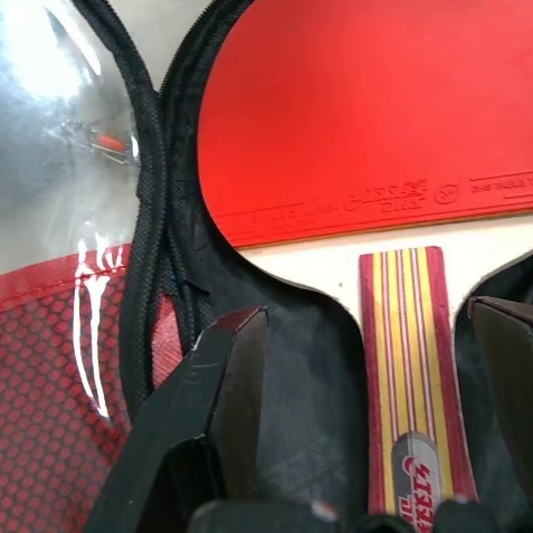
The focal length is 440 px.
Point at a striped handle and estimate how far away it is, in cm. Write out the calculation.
Pixel: (420, 466)
Edges: (368, 395), (457, 386)
Size in the image = sqrt((457 - 368)**2 + (395 - 386)**2) = 89 px
True size ~ 2.2 cm
Depth = focal length * true size / size in the image = 440 * 2.2 / 89 = 10.9 cm
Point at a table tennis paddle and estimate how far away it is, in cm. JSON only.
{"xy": [392, 144], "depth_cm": 14.1}
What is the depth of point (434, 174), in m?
0.14
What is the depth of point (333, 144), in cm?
14.7
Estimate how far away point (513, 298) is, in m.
0.13
